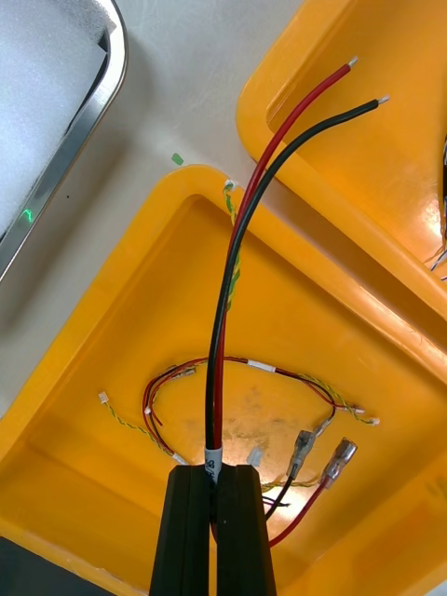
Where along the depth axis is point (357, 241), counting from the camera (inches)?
7.8 inches
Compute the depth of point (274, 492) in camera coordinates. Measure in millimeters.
334 millimeters
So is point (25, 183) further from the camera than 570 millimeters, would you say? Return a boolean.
False
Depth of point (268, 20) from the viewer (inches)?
8.7 inches
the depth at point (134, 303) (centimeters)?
27.9 centimeters
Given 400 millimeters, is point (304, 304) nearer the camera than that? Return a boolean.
True
